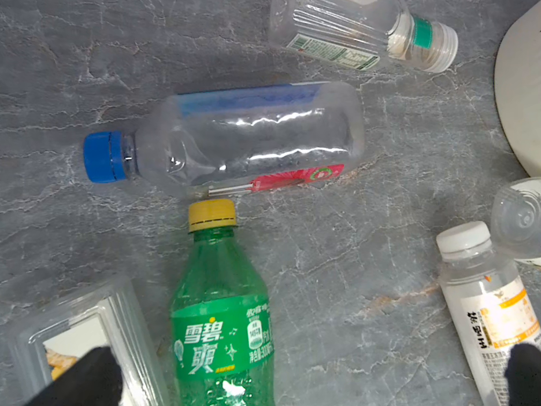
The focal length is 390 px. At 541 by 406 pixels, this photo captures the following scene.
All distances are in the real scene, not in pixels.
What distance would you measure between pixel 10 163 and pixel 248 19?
0.666 feet

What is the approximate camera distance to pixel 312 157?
0.26m

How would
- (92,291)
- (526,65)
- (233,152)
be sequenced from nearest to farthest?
1. (92,291)
2. (233,152)
3. (526,65)

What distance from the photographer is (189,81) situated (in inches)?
12.14

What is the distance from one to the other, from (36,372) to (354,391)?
20.7cm

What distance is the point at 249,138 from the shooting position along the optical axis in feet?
0.81

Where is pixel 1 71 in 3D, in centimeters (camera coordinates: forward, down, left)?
(28.4, -8.9, 18.8)

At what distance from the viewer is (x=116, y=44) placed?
30.0cm

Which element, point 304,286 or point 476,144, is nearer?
point 304,286

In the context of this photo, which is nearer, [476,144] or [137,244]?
[137,244]

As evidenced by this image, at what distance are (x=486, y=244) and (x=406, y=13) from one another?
0.594 feet

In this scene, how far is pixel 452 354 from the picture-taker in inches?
12.80

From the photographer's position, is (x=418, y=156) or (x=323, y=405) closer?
(x=323, y=405)

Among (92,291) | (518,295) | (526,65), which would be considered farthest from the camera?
(526,65)

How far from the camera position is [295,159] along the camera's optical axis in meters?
0.26

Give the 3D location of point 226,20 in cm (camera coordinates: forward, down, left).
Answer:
(31.9, -14.6, 3.6)

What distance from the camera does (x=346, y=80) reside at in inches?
13.22

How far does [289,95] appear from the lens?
0.26 meters

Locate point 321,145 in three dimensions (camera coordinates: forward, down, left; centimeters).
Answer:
(25.8, -3.7, -3.5)

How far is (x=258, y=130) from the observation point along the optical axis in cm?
25.0

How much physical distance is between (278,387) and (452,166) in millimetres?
228

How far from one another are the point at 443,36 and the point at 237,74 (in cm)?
17.9

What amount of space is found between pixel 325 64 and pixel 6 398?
0.31 meters
